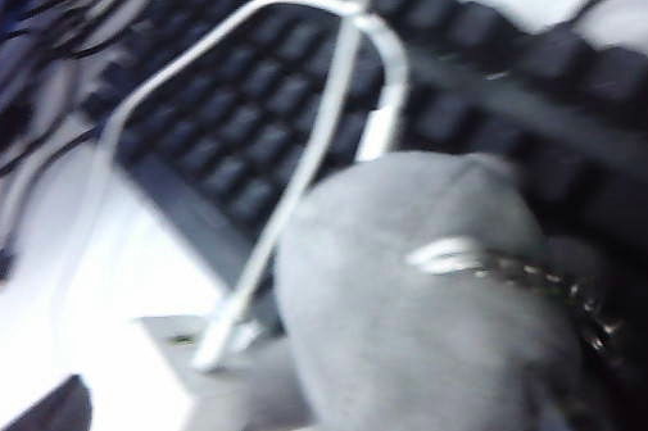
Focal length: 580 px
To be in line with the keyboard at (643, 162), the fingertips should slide 3.0 in right.
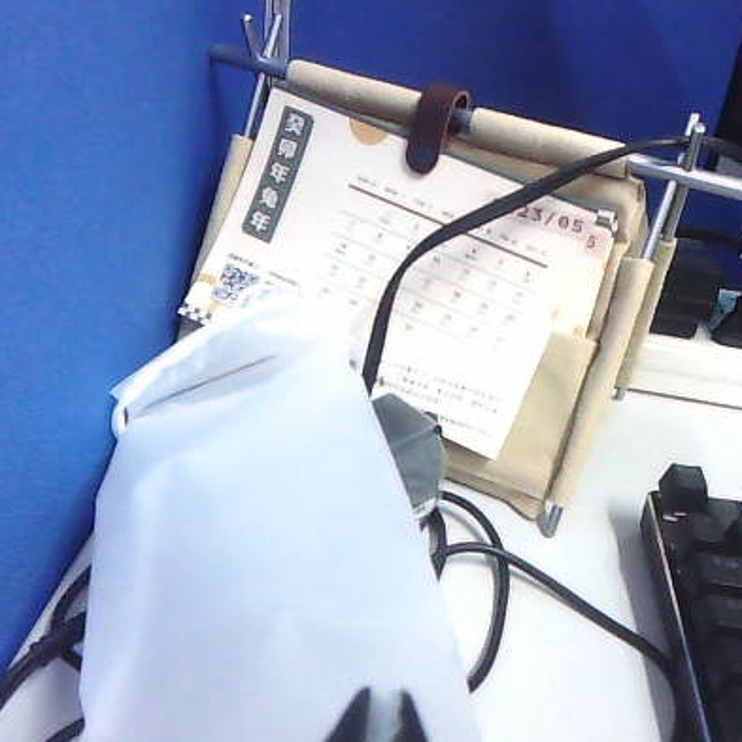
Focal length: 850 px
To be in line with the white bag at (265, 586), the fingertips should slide 1.9 in left.
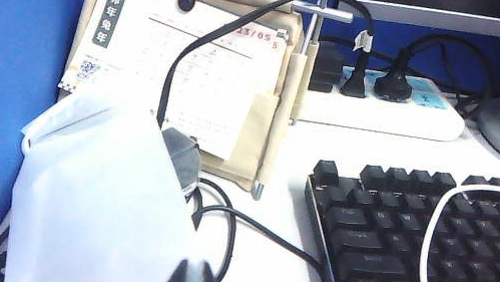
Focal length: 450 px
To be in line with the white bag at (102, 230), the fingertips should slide 2.5 in left.
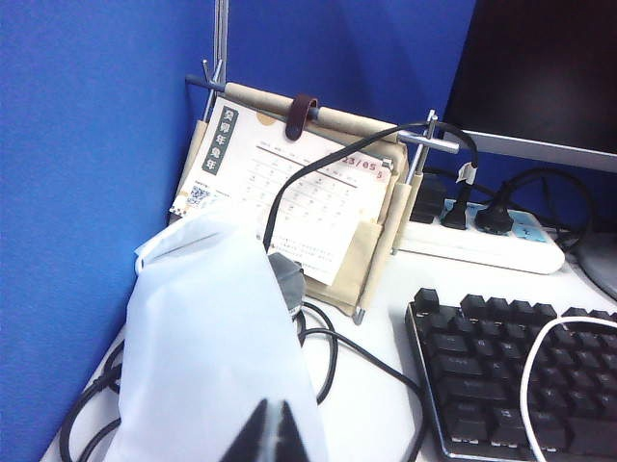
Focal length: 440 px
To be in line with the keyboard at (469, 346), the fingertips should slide 4.5 in right.
